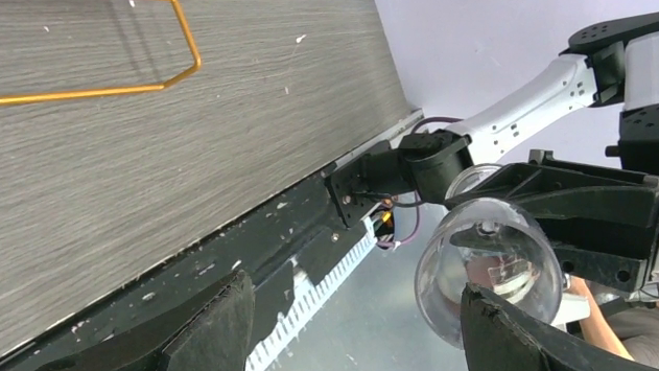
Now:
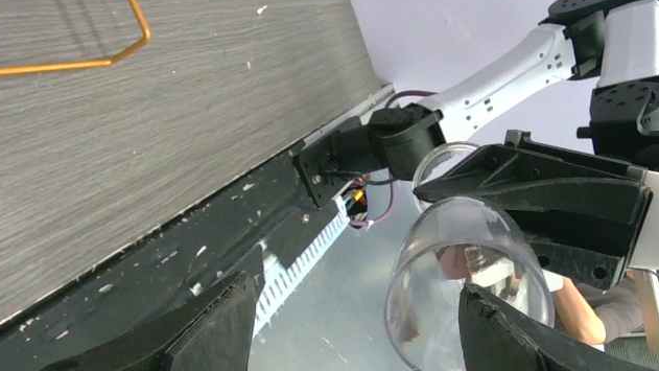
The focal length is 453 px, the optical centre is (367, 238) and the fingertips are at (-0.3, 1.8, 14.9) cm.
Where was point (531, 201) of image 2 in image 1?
[553, 209]
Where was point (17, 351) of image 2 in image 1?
[68, 351]
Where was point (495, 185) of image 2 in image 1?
[519, 197]
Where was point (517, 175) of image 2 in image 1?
[541, 189]
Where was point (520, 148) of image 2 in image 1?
[543, 165]
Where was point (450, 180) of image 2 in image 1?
[478, 193]
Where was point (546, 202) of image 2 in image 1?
[567, 210]
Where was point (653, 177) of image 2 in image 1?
out of view
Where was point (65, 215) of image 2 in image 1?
[116, 227]
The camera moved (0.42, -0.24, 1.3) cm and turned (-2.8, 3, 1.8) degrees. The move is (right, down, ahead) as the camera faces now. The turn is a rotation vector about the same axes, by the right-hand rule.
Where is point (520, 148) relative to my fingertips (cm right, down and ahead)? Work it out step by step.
Match in image 1: (543, 165)
Lens distortion: small
Corrected for the turn = (543, 165) rotated by (2.8, -3, -1.8) degrees = (515, 139)
Shift in y = 139 - 148 = -9 px, too small to triangulate
Estimated depth ~ 29.5 cm
Right of the camera = (x - centre x) * depth / focal length = (520 - 367) * 29.5 / 453 = 10.0 cm
Down from the camera = (y - centre y) * depth / focal length = (148 - 238) * 29.5 / 453 = -5.9 cm
From the fingertips = (right, down, depth) - fingertips = (10.0, -5.9, 29.5) - (-0.3, 1.8, 14.9) = (10.3, -7.7, 14.6) cm
Between the fingers? no
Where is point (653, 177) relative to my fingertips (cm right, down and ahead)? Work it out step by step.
Match in image 1: out of view, so can't triangulate
Estimated depth ~ 25.4 cm
Right of the camera ~ 16.2 cm
Down from the camera ~ -3.5 cm
From the fingertips = (right, down, depth) - fingertips = (16.2, -3.5, 25.4) - (-0.3, 1.8, 14.9) = (16.5, -5.3, 10.5) cm
Between the fingers? no
